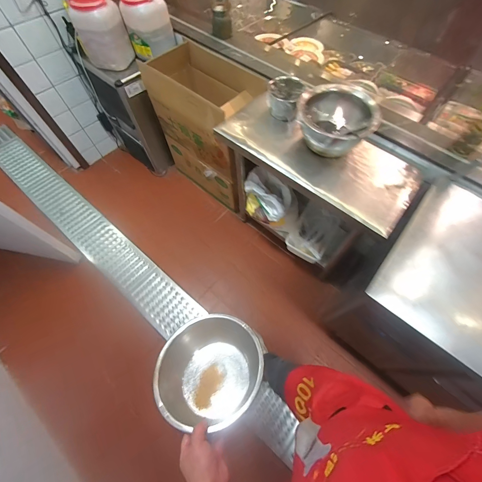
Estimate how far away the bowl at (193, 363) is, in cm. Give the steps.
Opposite edges: (209, 314), (209, 433)
Real size: about 29.3 cm
Apparent size = 433 - 314 = 119 px
Focal length: about 250 px
Distance = focal length * real size / apparent size = 250 * 29.3 / 119 = 61.6 cm
